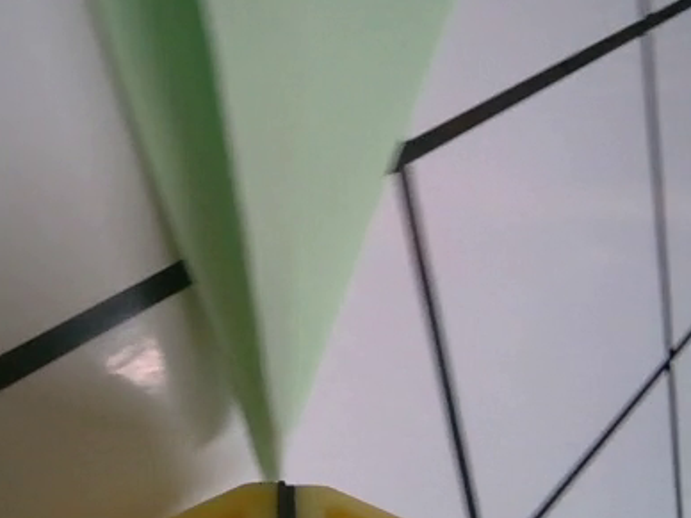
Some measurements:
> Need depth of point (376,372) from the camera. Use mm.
about 127 mm
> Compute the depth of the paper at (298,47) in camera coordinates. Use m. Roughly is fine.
about 0.10 m
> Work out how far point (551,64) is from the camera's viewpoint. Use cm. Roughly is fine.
about 16 cm
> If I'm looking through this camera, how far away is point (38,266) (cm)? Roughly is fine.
about 8 cm
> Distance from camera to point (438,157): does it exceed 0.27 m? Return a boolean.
false
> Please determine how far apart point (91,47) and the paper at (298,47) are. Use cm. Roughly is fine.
about 3 cm
